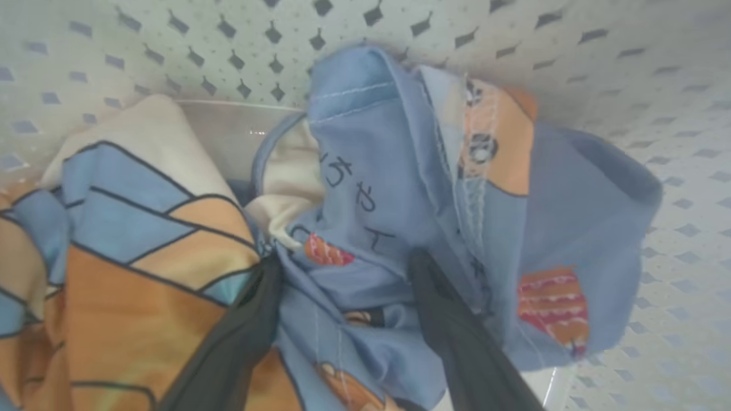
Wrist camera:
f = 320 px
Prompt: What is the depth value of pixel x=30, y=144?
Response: 10.3 centimetres

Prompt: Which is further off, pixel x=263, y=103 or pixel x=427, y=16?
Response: pixel x=263, y=103

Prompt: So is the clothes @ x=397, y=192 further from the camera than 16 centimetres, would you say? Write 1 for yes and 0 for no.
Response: 0

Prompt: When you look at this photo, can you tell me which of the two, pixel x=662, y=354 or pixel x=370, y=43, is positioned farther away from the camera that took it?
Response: pixel x=662, y=354

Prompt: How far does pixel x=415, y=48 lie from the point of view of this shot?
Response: 9.0 centimetres

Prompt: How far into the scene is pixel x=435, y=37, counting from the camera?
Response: 8.5 centimetres

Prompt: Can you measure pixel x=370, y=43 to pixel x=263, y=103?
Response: 5.8 centimetres

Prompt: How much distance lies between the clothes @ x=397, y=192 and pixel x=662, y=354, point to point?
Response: 13.5 centimetres

